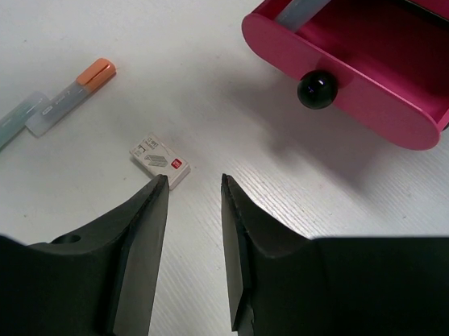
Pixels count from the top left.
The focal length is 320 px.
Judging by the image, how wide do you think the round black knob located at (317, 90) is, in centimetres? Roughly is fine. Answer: 3 centimetres.
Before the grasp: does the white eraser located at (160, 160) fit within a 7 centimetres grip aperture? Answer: Yes.
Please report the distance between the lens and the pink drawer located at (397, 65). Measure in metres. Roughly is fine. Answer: 0.26 metres.
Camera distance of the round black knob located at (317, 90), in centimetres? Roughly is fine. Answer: 24 centimetres.
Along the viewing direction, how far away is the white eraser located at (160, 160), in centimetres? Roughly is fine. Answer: 31 centimetres.
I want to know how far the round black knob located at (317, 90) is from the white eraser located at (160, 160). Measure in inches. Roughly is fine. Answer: 6 inches.
